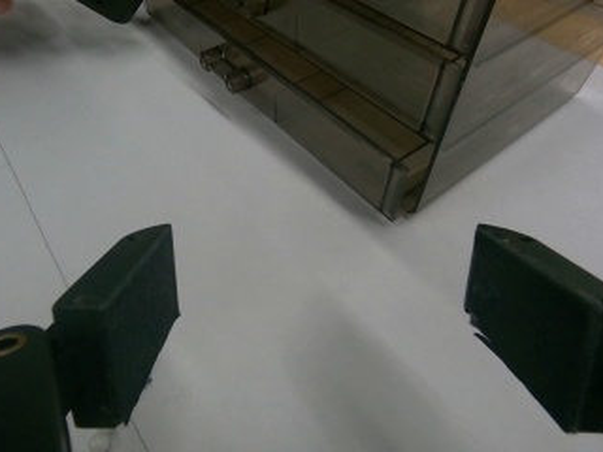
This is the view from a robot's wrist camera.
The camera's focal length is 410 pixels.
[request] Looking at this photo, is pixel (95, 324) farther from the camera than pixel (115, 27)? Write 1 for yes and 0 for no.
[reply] 0
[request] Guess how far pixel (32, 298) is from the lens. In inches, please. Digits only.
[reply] 5.8
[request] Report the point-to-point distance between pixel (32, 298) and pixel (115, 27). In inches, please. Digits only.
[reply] 7.9
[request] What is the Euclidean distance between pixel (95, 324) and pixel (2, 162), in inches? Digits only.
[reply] 6.9
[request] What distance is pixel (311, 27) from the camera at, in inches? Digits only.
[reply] 6.5
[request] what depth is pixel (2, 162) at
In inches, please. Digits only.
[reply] 7.5
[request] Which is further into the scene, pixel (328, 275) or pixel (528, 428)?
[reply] pixel (328, 275)
